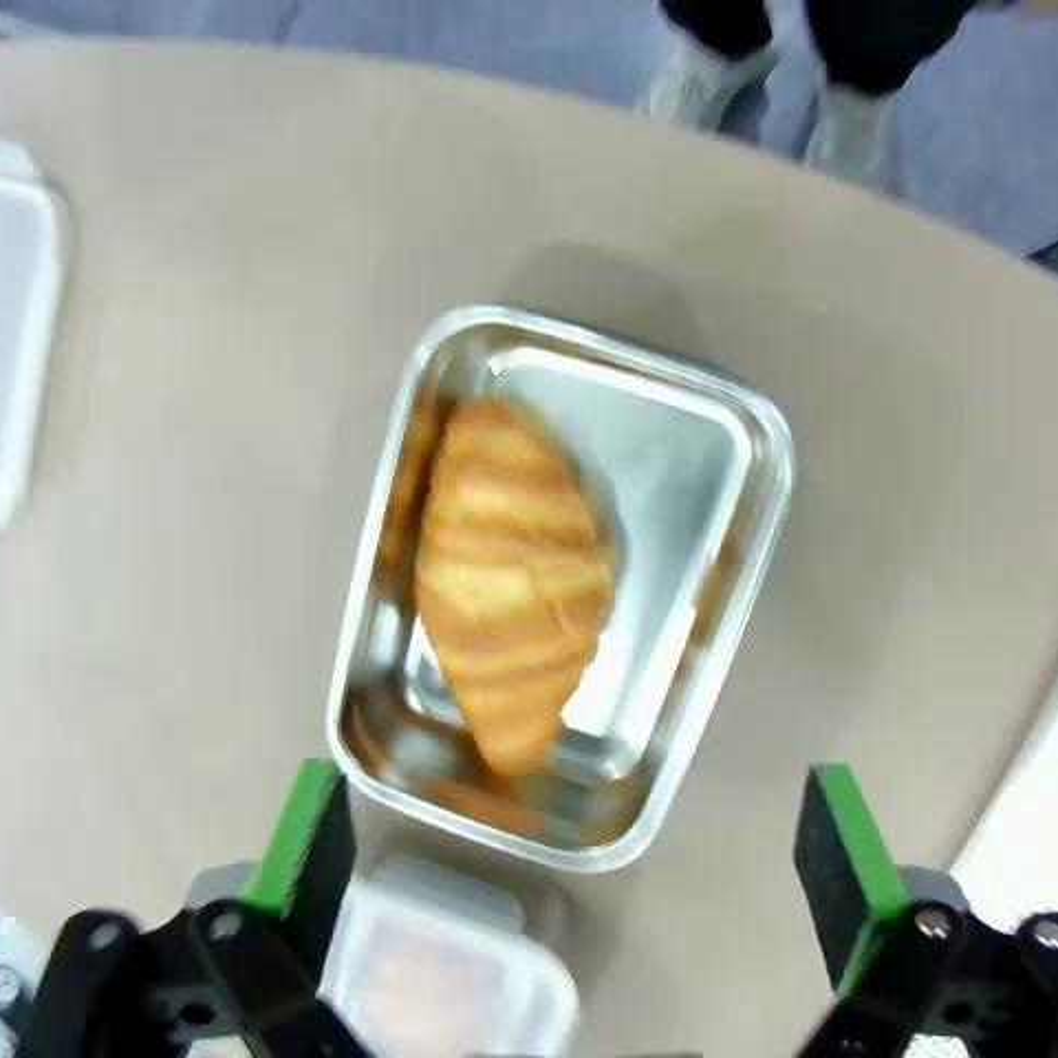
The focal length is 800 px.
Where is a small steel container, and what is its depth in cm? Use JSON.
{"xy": [684, 461], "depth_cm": 29.1}
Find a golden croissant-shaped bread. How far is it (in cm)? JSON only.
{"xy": [514, 574], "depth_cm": 26.6}
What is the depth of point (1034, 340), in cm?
26.0
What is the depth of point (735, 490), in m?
0.288
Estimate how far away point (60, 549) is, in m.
0.352
